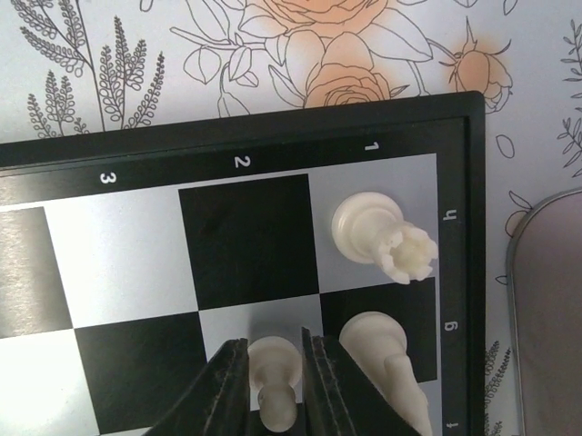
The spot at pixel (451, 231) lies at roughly 104mm from the camera.
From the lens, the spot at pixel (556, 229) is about 113mm away.
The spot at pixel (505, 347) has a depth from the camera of 134mm.
